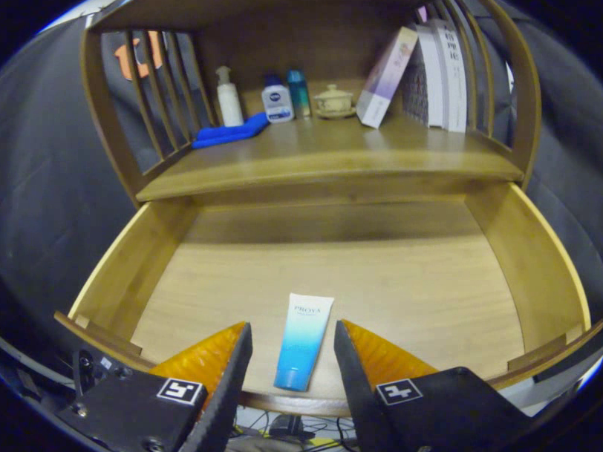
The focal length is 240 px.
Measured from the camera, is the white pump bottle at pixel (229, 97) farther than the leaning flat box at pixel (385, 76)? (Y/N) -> Y
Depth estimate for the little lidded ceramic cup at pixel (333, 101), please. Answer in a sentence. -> The camera is separated from the little lidded ceramic cup at pixel (333, 101) by 16.1 inches.
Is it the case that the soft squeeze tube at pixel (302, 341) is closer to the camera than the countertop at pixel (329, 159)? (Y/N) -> Y
